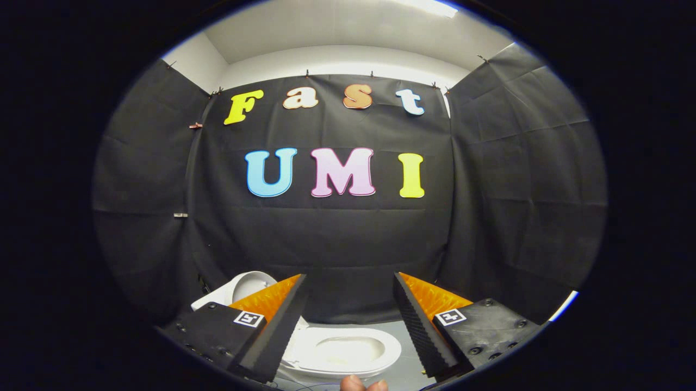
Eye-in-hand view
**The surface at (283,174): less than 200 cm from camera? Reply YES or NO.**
YES

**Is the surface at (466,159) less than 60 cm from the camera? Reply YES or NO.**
NO

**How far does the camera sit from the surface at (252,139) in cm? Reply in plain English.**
It's 95.5 cm away.

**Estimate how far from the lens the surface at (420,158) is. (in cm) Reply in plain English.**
Close to 105.1 cm.

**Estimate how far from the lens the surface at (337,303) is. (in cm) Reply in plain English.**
Around 99.2 cm.

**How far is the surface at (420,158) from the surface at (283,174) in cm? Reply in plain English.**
Somewhere around 84.7 cm.

